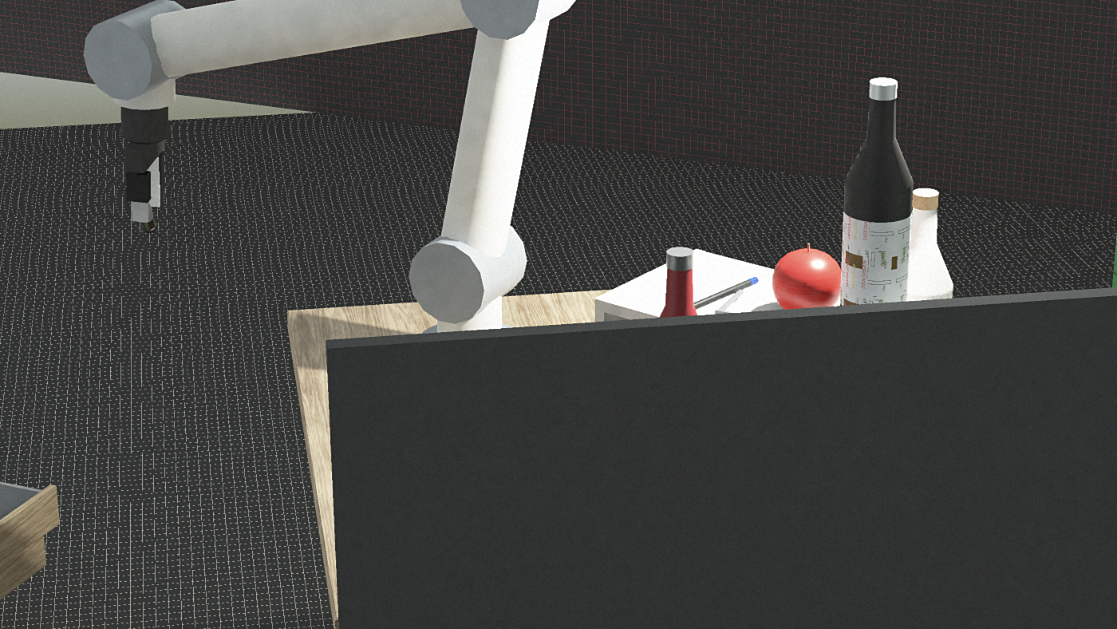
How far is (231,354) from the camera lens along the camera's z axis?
18.359 ft

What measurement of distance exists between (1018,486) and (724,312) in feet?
2.026

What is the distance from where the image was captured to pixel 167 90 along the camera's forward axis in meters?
3.249

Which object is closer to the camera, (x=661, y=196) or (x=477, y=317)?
(x=477, y=317)

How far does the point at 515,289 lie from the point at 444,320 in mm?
2854

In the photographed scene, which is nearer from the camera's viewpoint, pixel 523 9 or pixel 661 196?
pixel 523 9

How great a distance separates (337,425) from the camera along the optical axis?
2.187 m

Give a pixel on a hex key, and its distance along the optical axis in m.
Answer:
[729,303], 2.894 m

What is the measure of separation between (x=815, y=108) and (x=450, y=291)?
3707 millimetres

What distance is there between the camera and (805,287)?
282.3 cm

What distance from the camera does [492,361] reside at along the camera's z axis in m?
2.188

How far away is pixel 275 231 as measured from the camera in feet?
20.851

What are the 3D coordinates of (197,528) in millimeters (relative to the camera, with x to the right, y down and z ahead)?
(-704, 418, 4790)

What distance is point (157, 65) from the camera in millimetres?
3191

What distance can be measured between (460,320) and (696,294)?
33.3 cm

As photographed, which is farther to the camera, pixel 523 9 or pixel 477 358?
pixel 523 9

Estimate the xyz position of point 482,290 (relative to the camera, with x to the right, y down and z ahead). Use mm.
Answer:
(-95, -30, 3069)

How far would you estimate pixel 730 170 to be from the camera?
678.6 centimetres
